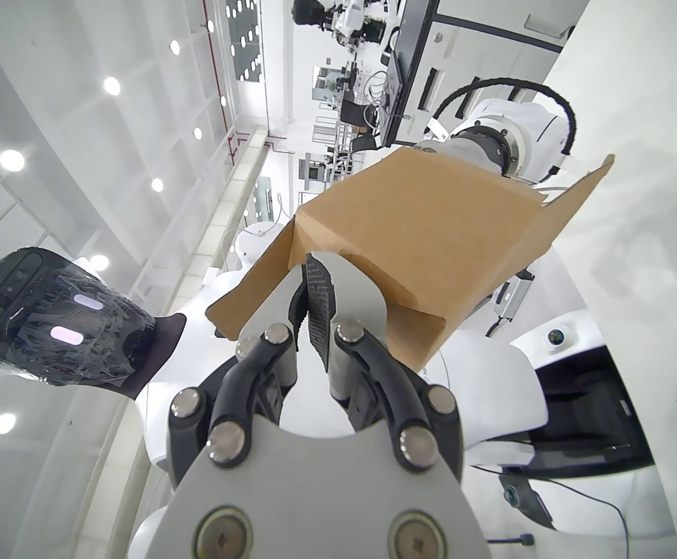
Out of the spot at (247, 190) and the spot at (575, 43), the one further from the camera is the spot at (247, 190).
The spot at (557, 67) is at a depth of 44 cm.
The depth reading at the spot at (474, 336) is 45 cm.
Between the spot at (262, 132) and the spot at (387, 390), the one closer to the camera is the spot at (387, 390).
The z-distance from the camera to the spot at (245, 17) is 469 cm.
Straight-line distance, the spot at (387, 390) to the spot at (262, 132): 758 cm.
